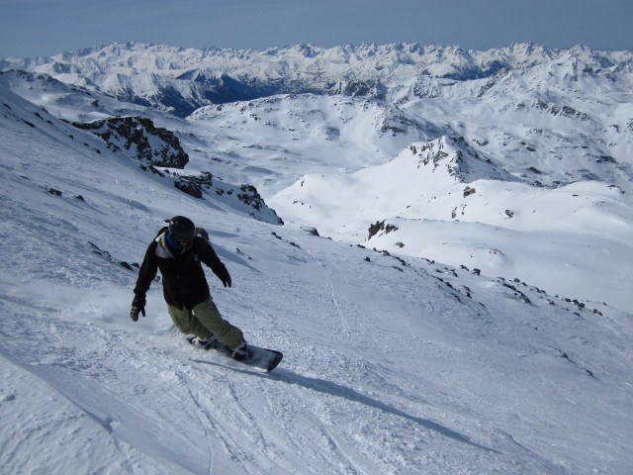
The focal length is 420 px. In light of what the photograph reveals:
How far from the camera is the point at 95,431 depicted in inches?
146

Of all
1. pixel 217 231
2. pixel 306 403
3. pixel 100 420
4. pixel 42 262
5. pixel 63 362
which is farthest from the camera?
pixel 217 231

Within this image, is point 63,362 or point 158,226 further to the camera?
point 158,226

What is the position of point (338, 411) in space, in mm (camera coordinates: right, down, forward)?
(318, 2478, 5926)

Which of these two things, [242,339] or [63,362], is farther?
[242,339]

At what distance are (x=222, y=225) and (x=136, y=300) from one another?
611 inches

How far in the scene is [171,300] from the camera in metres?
6.06

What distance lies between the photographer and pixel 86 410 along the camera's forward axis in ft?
13.3

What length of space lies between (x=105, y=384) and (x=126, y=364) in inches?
25.6

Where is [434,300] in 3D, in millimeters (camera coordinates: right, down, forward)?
(4957, 2634, 17406)

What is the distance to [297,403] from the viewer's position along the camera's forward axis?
19.3ft

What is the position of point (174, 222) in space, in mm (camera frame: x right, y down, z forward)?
(-1833, -198, 5359)

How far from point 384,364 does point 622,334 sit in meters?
18.4

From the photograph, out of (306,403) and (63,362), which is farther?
(306,403)

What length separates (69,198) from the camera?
15.4m

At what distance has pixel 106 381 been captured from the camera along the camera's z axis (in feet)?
16.3

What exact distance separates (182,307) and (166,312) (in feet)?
6.05

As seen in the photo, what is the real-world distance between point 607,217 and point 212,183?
4600cm

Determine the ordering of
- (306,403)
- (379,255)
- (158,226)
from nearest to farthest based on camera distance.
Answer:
(306,403), (158,226), (379,255)

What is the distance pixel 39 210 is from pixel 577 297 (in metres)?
35.2

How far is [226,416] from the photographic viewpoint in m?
5.08

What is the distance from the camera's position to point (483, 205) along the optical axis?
218ft

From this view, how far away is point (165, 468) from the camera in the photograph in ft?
11.6
